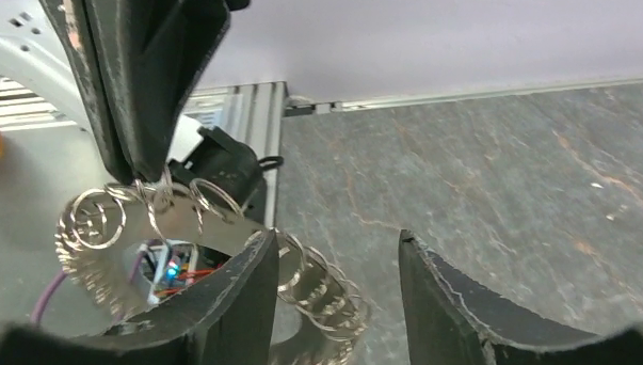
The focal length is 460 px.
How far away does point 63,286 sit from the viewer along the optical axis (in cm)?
51.6

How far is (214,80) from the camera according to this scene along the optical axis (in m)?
0.74

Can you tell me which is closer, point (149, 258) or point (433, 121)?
point (149, 258)

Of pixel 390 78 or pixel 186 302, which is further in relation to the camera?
pixel 390 78

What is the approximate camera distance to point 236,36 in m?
0.68

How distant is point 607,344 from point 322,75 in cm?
71.3

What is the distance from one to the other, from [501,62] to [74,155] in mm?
650

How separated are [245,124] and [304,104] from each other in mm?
103

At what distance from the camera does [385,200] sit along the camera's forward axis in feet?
1.80

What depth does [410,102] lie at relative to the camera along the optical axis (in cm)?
66.7

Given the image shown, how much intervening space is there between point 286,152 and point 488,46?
347 mm

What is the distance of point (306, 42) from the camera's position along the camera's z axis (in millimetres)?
686

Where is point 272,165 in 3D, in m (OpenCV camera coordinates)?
(-0.062, -0.021, 0.594)

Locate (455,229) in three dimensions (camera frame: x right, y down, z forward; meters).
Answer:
(0.150, 0.053, 0.506)

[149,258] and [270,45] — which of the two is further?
[270,45]

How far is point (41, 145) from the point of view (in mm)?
694

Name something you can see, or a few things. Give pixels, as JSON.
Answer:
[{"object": "keyring", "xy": [315, 294]}]

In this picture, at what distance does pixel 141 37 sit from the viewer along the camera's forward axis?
143 mm
